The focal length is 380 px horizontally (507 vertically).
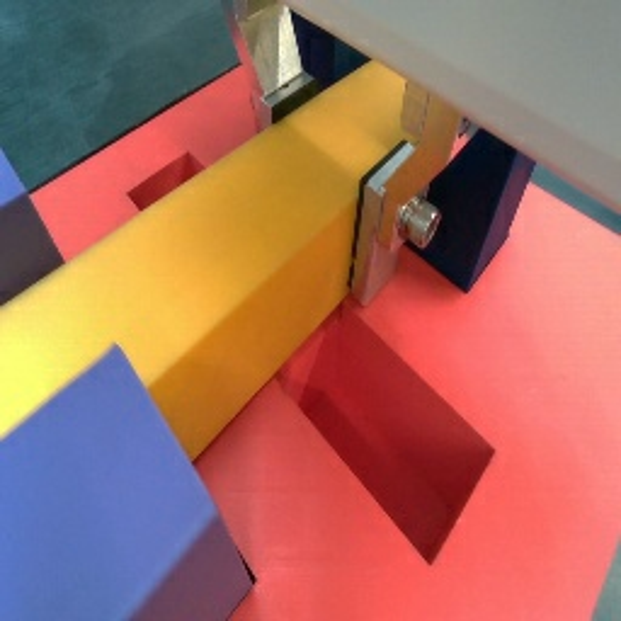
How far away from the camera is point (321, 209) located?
0.107m

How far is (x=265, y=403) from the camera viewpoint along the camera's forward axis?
0.122 metres

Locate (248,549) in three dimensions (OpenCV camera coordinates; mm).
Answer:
(-15, 48, 101)

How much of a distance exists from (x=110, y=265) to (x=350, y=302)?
0.081m

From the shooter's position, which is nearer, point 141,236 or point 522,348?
point 141,236

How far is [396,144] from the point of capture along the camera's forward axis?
0.399ft

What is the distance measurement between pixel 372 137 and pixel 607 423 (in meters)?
0.099

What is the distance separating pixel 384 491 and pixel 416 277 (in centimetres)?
6.6

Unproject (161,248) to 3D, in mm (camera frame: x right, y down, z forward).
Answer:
(-36, -12, 96)

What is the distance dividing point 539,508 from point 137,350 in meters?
0.110

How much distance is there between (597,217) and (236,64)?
28.4 cm

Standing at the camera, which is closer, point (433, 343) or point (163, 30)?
point (433, 343)

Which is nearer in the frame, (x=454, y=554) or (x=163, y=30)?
(x=454, y=554)

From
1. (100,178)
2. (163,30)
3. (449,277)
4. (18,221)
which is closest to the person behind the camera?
(18,221)

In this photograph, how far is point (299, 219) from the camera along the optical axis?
10.5 cm

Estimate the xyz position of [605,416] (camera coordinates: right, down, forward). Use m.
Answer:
(0.094, 0.024, 0.117)

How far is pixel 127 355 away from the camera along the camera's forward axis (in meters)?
0.081

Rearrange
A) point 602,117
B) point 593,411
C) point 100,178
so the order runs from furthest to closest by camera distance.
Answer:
point 100,178, point 593,411, point 602,117

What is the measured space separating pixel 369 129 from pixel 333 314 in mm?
51

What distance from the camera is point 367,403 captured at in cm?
15.7

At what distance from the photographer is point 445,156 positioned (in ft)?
0.335

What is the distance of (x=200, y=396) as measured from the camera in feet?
0.307

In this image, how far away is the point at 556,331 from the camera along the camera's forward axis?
13.2cm
